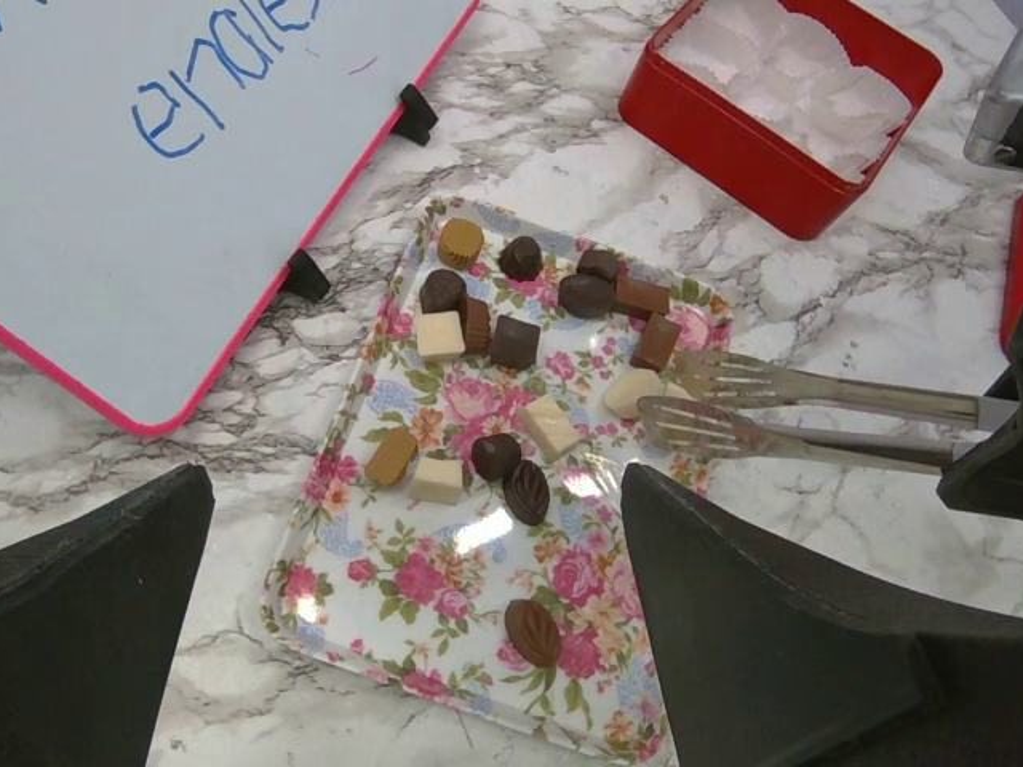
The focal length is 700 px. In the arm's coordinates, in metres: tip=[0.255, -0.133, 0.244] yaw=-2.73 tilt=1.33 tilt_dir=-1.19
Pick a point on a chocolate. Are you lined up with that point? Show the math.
Chocolate: pixel (584, 294)
Spot straight below the gripper: (365, 626)
Offset right in the image ≈ 0.125 m
Offset up in the image ≈ 0.195 m
Image right, in the arm's axes = (cos(yaw), sin(yaw)) = (cos(-2.73), sin(-2.73)) = (-0.916, -0.400)
Image up, in the arm's axes = (-sin(yaw), cos(yaw)) = (0.400, -0.916)
Move = offset right × image right + offset up × image up = 0.125 × (-0.916, -0.400) + 0.195 × (0.400, -0.916) = (-0.036, -0.229) m
New position = tip + move = (0.255, -0.133) + (-0.036, -0.229) = (0.219, -0.362) m
Length of the move = √((-0.036)² + (-0.229)²) = 0.232 m
Lined up (within 0.02 m)? 0.232 ≥ 0.02, so no
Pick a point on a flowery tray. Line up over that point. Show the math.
Flowery tray: pixel (397, 579)
Spot straight below the gripper: (365, 626)
Offset right in the image ≈ 0.015 m
Offset up in the image ≈ 0.024 m
Image right, in the arm's axes = (cos(yaw), sin(yaw)) = (cos(-2.73), sin(-2.73)) = (-0.916, -0.400)
Image up, in the arm's axes = (-sin(yaw), cos(yaw)) = (0.400, -0.916)
Move = offset right × image right + offset up × image up = 0.015 × (-0.916, -0.400) + 0.024 × (0.400, -0.916) = (-0.004, -0.028) m
New position = tip + move = (0.255, -0.133) + (-0.004, -0.028) = (0.251, -0.161) m
Length of the move = √((-0.004)² + (-0.028)²) = 0.028 m
Already lined up (within 0.02 m)? 0.028 ≥ 0.02, so no
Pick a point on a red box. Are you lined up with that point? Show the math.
Red box: pixel (673, 111)
Spot straight below the gripper: (365, 626)
Offset right in the image ≈ 0.202 m
Offset up in the image ≈ 0.352 m
Image right, in the arm's axes = (cos(yaw), sin(yaw)) = (cos(-2.73), sin(-2.73)) = (-0.916, -0.400)
Image up, in the arm's axes = (-sin(yaw), cos(yaw)) = (0.400, -0.916)
Move = offset right × image right + offset up × image up = 0.202 × (-0.916, -0.400) + 0.352 × (0.400, -0.916) = (-0.044, -0.403) m
New position = tip + move = (0.255, -0.133) + (-0.044, -0.403) = (0.211, -0.536) m
Length of the move = √((-0.044)² + (-0.403)²) = 0.405 m
Lined up (within 0.02 m)? 0.405 ≥ 0.02, so no
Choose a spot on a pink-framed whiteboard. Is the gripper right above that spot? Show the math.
Pink-framed whiteboard: pixel (80, 158)
Spot straight below the gripper: (365, 626)
Offset right in the image ≈ -0.143 m
Offset up in the image ≈ 0.185 m
Image right, in the arm's axes = (cos(yaw), sin(yaw)) = (cos(-2.73), sin(-2.73)) = (-0.916, -0.400)
Image up, in the arm's axes = (-sin(yaw), cos(yaw)) = (0.400, -0.916)
Move = offset right × image right + offset up × image up = -0.143 × (-0.916, -0.400) + 0.185 × (0.400, -0.916) = (0.205, -0.112) m
New position = tip + move = (0.255, -0.133) + (0.205, -0.112) = (0.460, -0.245) m
Length of the move = √(0.205² + (-0.112)²) = 0.234 m
Lined up (within 0.02 m)? 0.234 ≥ 0.02, so no
